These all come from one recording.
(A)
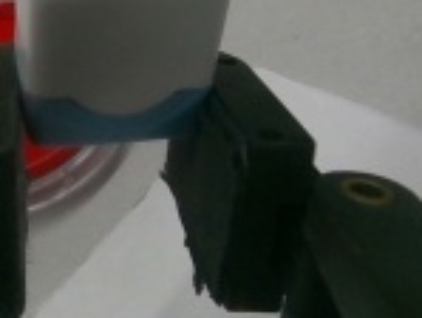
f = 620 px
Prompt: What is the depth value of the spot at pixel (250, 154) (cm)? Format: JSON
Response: {"answer_cm": 8.7}

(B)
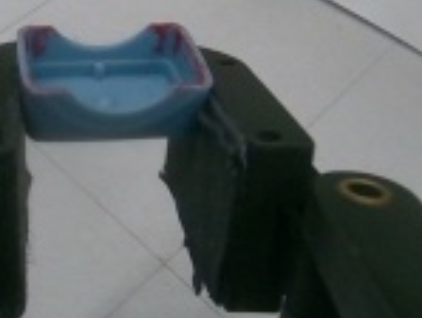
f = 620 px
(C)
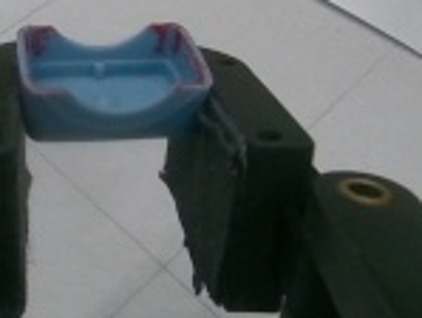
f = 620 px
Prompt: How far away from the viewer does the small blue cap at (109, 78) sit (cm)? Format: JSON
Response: {"answer_cm": 10.9}

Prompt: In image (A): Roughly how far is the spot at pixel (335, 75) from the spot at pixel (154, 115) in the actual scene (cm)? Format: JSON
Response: {"answer_cm": 10.3}

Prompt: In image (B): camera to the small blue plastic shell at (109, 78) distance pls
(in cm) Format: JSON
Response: {"answer_cm": 11.1}

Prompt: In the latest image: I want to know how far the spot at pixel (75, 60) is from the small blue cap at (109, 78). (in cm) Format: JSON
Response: {"answer_cm": 0.7}

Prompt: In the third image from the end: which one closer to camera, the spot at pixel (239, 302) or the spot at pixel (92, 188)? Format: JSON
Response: {"answer": "spot at pixel (239, 302)"}

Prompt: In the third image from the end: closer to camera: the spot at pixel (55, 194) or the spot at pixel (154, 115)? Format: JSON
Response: {"answer": "spot at pixel (154, 115)"}

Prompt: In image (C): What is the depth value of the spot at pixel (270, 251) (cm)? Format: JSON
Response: {"answer_cm": 9.4}

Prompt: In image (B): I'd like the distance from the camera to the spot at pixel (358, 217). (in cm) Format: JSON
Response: {"answer_cm": 8.1}

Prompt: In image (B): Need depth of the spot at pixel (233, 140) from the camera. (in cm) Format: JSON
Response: {"answer_cm": 9.0}

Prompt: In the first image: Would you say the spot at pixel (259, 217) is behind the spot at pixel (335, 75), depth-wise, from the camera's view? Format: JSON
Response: {"answer": false}

